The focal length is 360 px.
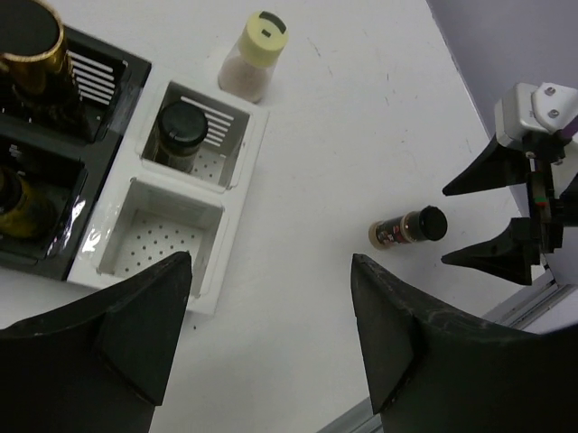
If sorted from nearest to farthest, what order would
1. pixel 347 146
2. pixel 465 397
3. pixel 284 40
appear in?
pixel 465 397, pixel 284 40, pixel 347 146

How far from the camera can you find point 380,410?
10.3cm

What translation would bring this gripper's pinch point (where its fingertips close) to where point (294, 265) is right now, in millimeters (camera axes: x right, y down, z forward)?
(21, 41, 298)

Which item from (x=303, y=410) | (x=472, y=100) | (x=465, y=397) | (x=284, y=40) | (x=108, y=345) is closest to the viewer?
(x=465, y=397)

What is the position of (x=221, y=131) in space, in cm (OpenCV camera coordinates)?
(-6.1, -9.0, 36.0)

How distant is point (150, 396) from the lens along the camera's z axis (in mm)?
106

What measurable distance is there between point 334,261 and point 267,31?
0.934 feet

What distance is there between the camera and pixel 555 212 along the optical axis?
0.874 feet

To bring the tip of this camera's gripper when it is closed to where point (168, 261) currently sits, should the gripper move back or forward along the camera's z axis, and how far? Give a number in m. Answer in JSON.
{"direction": "back", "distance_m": 0.019}

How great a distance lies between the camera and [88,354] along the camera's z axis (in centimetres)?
7.3

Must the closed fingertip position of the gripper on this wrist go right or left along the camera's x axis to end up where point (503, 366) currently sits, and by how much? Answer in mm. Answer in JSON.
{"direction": "right", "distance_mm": 35}

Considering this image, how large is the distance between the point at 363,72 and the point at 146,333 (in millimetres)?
546

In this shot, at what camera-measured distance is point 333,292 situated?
460mm

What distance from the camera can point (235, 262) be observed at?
0.421 m

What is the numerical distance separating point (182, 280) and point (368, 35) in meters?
0.570

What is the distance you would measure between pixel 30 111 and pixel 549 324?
758 mm

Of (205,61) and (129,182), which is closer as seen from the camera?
(129,182)

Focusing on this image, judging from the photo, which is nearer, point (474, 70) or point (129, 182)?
point (129, 182)

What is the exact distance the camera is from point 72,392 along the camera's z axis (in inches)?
2.68

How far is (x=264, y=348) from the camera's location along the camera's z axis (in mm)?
413

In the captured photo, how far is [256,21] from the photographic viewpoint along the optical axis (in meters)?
0.369

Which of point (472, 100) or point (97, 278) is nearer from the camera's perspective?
point (97, 278)

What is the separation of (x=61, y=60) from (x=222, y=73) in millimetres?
238

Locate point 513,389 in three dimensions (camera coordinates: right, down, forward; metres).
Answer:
(0.032, 0.024, 0.049)

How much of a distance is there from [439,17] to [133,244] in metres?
0.708

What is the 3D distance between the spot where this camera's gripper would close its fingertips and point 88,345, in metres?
0.084

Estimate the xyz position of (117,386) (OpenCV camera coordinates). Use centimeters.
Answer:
(-4.0, 4.1, 8.6)
